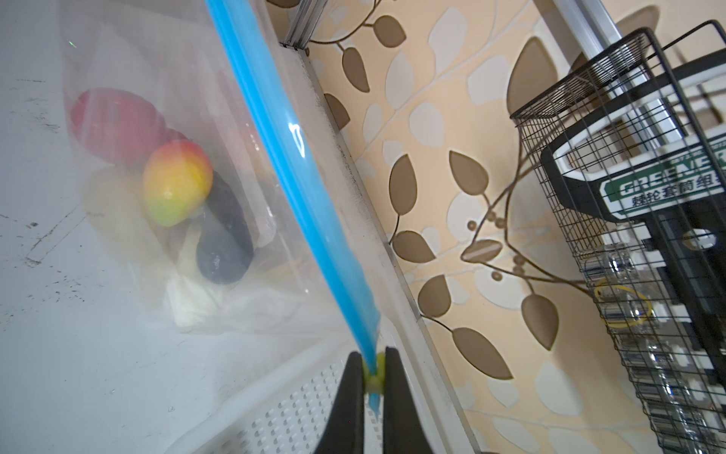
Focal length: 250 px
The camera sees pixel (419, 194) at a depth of 50.0 cm.
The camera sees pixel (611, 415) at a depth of 36.4 cm.
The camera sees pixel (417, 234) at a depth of 52.2 cm.
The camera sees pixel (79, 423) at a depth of 22.5 cm.
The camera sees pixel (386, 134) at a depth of 52.2 cm.
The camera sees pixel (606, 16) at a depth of 27.5 cm.
